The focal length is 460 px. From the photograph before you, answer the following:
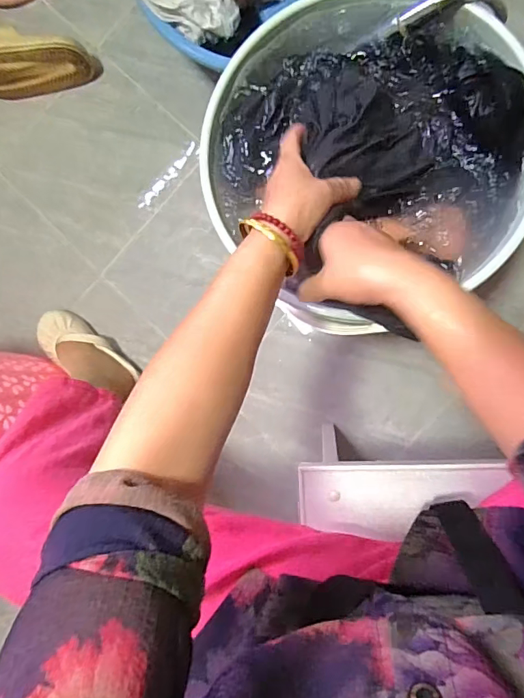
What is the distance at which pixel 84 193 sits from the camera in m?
0.903

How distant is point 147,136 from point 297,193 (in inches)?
24.65

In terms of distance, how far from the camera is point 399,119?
46.0cm

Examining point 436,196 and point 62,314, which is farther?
point 62,314

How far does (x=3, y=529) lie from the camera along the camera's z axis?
0.479 meters

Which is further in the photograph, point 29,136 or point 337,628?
point 29,136

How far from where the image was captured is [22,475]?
493 mm

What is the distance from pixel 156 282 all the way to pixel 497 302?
0.621 m

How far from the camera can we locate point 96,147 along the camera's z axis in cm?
88.7

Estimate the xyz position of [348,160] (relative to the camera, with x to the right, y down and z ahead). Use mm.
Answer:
(81, -177, 411)

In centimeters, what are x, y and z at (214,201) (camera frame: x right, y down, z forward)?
(-4.9, -15.7, 48.2)

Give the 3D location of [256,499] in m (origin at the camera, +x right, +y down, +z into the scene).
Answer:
(-0.006, 0.258, 0.824)

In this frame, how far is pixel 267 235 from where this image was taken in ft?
1.151

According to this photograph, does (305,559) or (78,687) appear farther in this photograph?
(305,559)

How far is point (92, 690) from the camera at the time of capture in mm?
200

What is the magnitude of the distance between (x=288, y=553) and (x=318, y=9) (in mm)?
562

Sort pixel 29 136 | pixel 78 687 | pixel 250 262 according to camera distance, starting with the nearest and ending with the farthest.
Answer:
pixel 78 687 → pixel 250 262 → pixel 29 136

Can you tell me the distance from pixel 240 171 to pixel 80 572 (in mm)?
401

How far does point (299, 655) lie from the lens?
9.95 inches

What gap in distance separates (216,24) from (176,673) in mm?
762

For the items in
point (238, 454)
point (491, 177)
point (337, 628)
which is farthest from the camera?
point (238, 454)

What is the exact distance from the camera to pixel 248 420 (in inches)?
31.85

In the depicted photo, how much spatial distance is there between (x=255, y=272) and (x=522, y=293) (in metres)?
0.563
